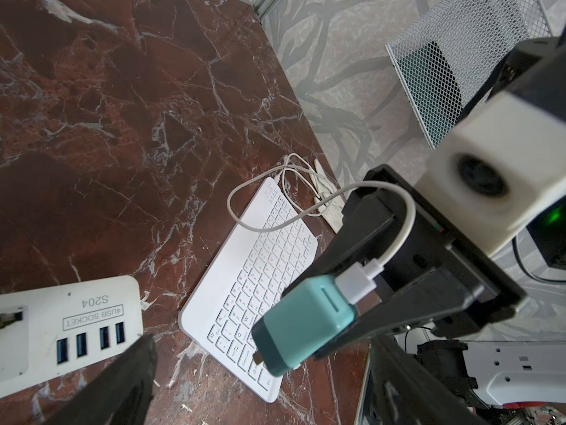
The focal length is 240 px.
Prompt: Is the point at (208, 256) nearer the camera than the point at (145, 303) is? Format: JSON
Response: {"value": false}

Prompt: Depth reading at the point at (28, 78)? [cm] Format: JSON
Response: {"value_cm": 17.9}

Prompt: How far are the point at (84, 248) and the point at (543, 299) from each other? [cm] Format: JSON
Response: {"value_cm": 88.8}

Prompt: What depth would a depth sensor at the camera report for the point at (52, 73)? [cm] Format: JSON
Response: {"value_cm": 19.3}

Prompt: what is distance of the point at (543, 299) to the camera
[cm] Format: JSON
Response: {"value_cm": 60.8}

